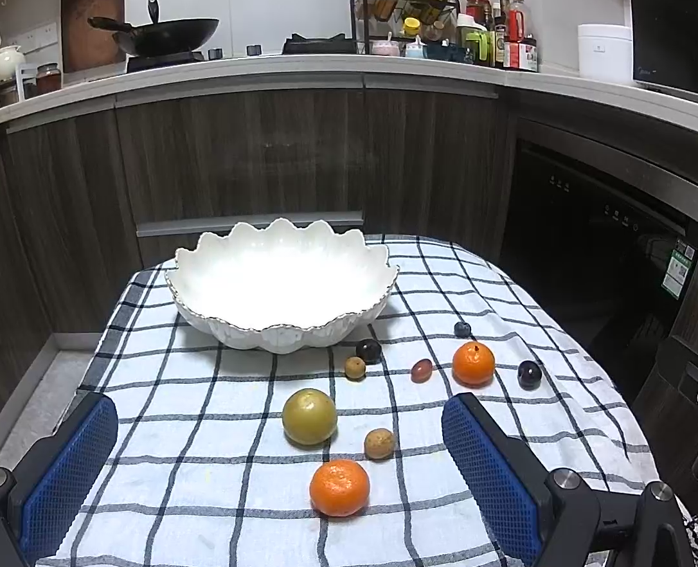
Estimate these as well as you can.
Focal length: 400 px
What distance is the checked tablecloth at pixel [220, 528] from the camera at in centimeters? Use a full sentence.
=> The depth at the checked tablecloth at pixel [220, 528] is 24.0 cm.
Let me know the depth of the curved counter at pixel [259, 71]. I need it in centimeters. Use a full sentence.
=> The depth of the curved counter at pixel [259, 71] is 76.1 cm.
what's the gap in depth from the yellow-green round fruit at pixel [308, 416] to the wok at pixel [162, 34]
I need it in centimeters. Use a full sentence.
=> The wok at pixel [162, 34] sits deeper in the scene than the yellow-green round fruit at pixel [308, 416], by 52.5 cm.
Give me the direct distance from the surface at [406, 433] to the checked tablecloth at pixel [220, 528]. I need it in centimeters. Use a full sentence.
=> The surface at [406, 433] and the checked tablecloth at pixel [220, 528] sit about 17.9 cm from each other.
